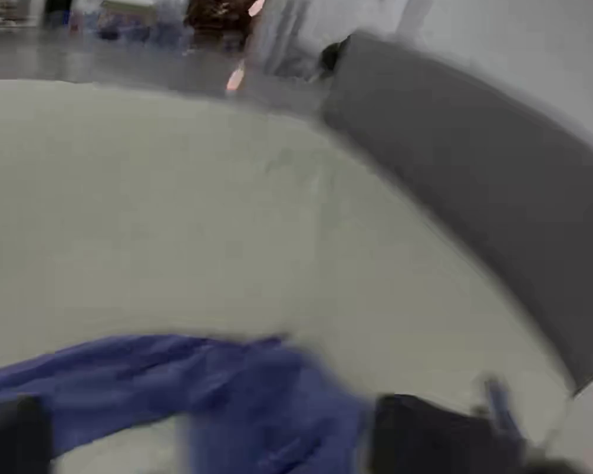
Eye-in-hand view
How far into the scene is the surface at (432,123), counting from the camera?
~110.6 centimetres.

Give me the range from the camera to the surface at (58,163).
~55.9 centimetres.

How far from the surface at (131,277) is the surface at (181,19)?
~647.9 centimetres.

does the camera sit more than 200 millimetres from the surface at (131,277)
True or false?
True.

